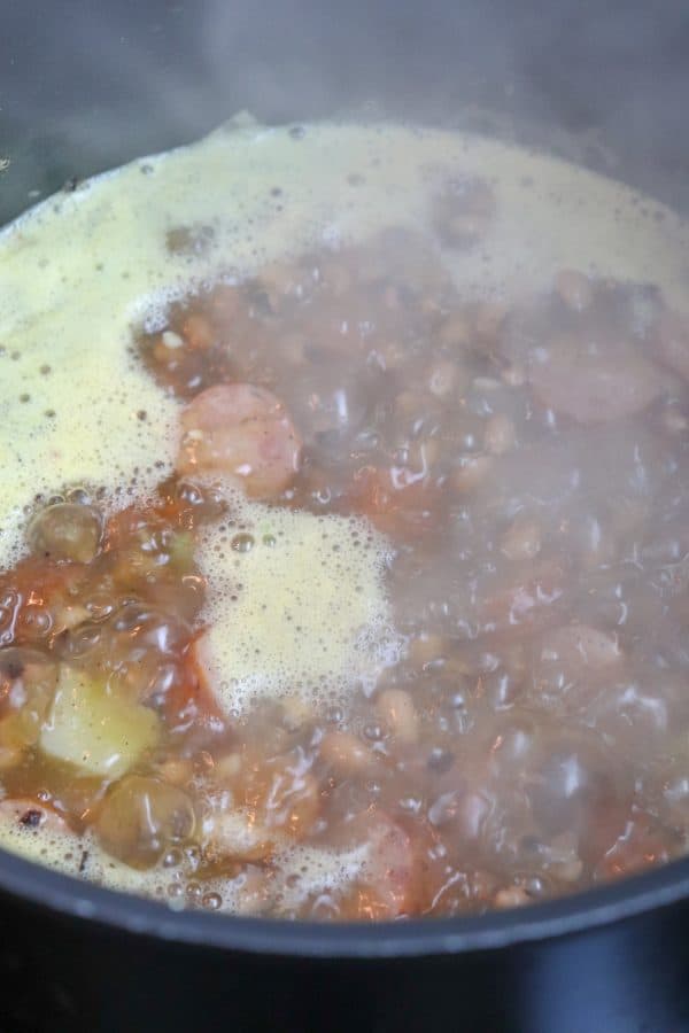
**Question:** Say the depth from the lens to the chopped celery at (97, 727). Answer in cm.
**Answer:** ~33.6 cm

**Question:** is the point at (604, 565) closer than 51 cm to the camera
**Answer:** Yes

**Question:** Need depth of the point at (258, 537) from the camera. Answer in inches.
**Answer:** ~14.4 in

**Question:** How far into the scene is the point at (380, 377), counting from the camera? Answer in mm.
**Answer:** ~390 mm

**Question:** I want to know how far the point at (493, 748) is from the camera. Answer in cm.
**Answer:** ~32.8 cm

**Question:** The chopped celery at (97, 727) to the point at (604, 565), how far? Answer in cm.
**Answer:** ~10.4 cm

